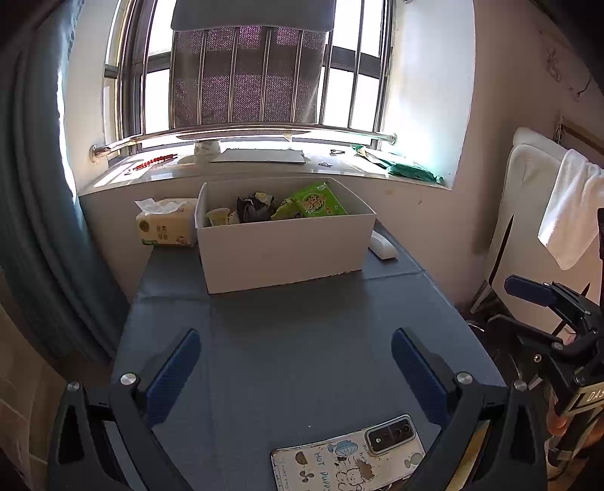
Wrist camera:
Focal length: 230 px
**What depth would a depth sensor at the camera report for the tissue pack at (166, 227)? Round it.**
~16 in

**Which is nearest the camera out of the white remote at (382, 246) and the blue-grey table at (302, 340)?**
the blue-grey table

**Does the green snack bag at (317, 202) fall at a range of less than 30 in from the camera?**
yes

**Which is closer to where the photo was taken from, the white open box at (283, 253) or the cartoon case at (351, 457)?**
the cartoon case

**Length of the straight line joining the blue-grey table at (302, 340) and the tissue pack at (166, 227)? Round it.**
~13 in

